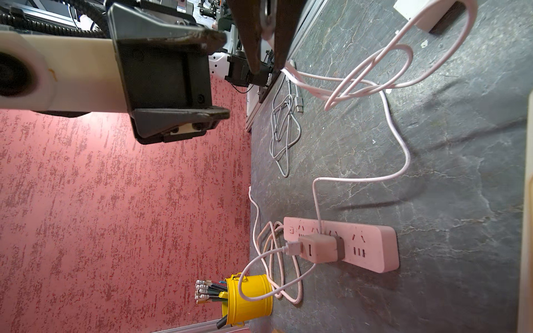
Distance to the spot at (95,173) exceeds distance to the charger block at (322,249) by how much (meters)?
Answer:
0.426 m
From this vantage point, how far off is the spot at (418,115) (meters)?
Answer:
0.194 m
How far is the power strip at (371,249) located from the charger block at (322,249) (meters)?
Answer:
0.053 m
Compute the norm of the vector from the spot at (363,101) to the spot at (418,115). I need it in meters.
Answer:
0.079 m
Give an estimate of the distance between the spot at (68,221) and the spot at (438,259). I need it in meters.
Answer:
0.904 m
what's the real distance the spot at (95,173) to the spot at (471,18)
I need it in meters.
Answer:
0.922 m
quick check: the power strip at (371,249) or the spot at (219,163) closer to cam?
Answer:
The power strip at (371,249)
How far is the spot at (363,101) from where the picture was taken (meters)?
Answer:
0.261 m
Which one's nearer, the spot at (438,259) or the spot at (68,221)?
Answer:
The spot at (438,259)
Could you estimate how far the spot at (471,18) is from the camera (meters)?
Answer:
0.150 m
